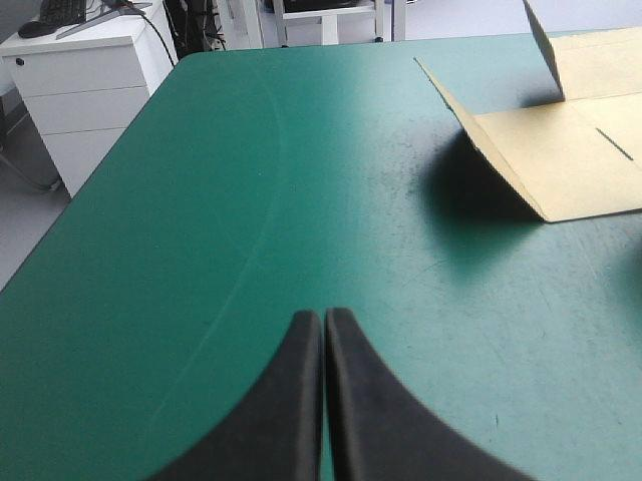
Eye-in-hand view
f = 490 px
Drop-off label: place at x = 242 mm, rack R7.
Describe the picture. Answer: A mostly bare green tabletop has a tan cardboard piece with raised flaps at the right, with white furniture behind it and a dark blurry bar at the bottom.
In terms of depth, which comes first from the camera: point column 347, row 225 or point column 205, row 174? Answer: Point column 347, row 225.
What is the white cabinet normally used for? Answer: It is normally used for storing things.
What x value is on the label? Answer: The label gives x as 242 mm.
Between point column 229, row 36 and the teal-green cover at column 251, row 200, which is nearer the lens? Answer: It's the teal-green cover at column 251, row 200.
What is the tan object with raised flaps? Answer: It looks like a cardboard box with its flaps open.
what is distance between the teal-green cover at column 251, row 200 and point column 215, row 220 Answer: Somewhere around 1.5 in.
